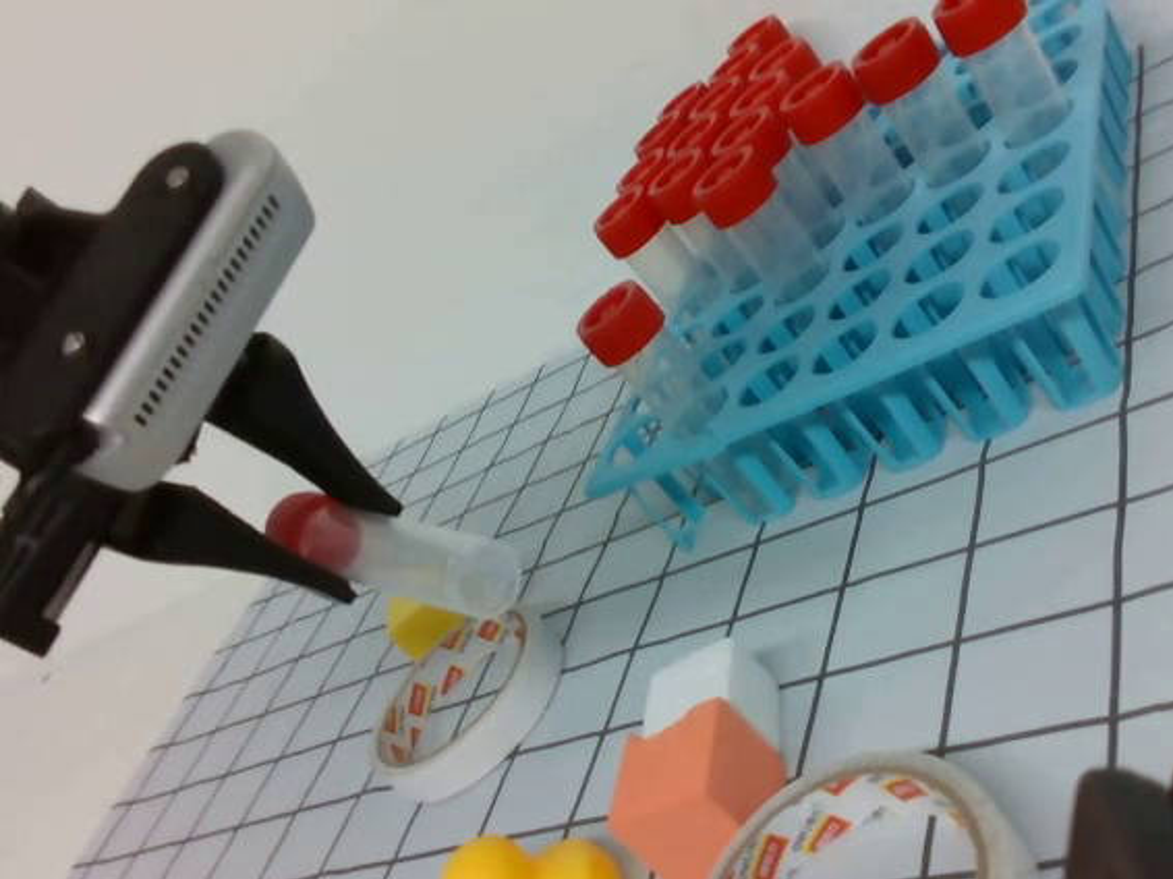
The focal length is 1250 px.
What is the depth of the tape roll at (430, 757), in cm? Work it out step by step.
True span ~ 8.6 cm
Edge pixels: (390, 783), (543, 629)
Span in the image = sqrt((543 - 390)**2 + (783 - 629)**2) = 217 px
Distance = focal length * true span / span in the image = 1250 * 8.6 / 217 = 49.5 cm
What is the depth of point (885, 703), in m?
0.364
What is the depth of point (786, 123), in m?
0.461
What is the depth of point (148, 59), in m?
0.724
